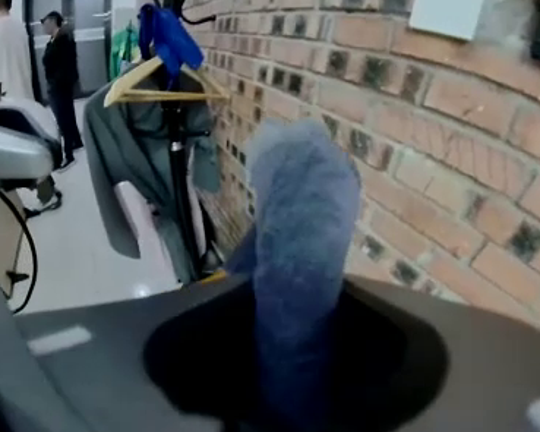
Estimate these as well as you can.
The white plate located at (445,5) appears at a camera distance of 0.14 m.
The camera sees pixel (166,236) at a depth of 0.90 m.
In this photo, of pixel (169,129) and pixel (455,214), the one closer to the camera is pixel (455,214).
